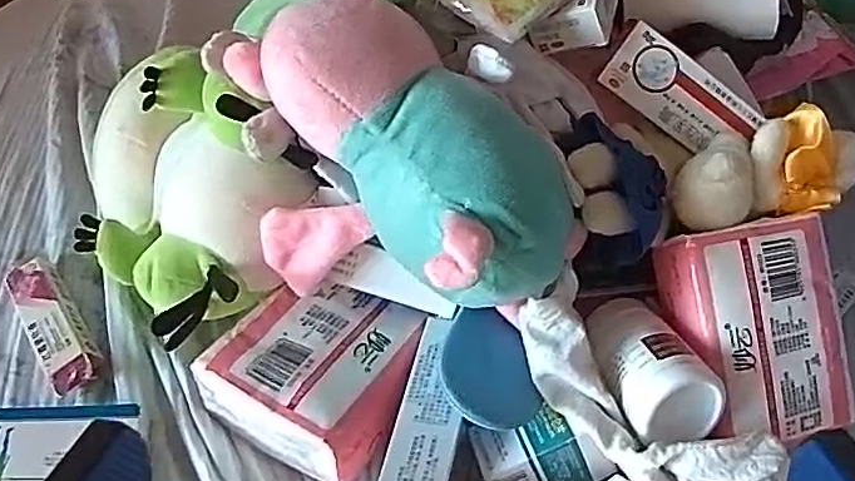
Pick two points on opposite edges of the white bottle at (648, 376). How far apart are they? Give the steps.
Real size ≈ 4.3 cm
Edge pixels: (619, 401), (686, 344)
Size in pixels = √((686 - 619)² + (401 - 344)²) = 88 px
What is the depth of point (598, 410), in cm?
35.3
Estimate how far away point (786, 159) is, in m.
0.39
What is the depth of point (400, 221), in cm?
33.6
